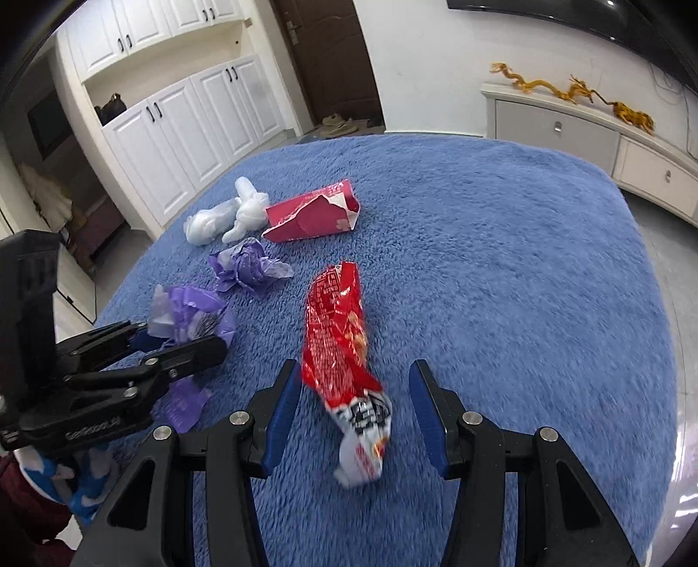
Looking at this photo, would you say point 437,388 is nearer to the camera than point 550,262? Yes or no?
Yes
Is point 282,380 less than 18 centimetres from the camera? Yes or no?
Yes
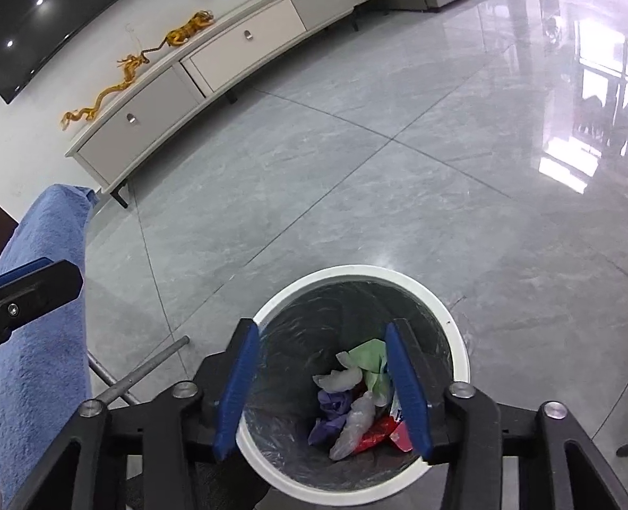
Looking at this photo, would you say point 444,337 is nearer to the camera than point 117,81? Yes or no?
Yes
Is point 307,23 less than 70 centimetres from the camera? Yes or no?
No
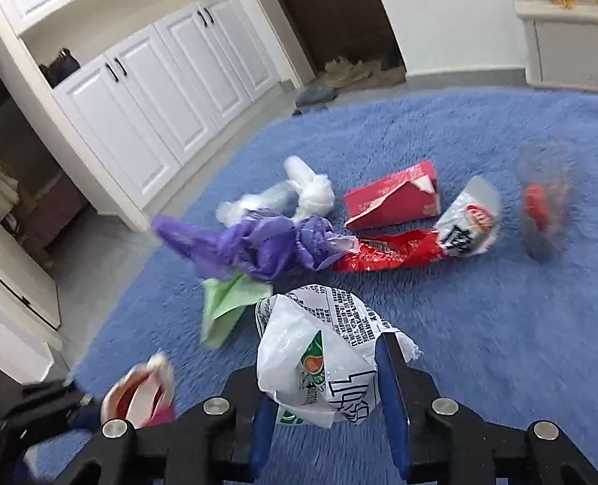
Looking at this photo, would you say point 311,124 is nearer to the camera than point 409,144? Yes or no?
No
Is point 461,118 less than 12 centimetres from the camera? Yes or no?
No
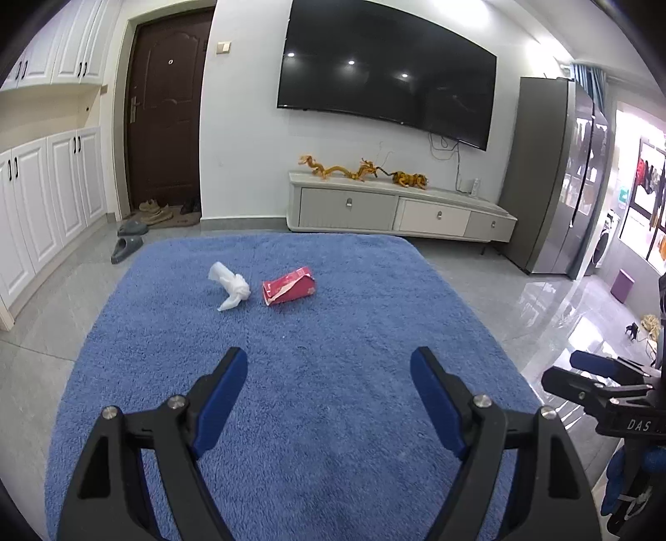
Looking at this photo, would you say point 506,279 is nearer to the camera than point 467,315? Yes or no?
No
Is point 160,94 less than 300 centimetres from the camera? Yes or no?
Yes
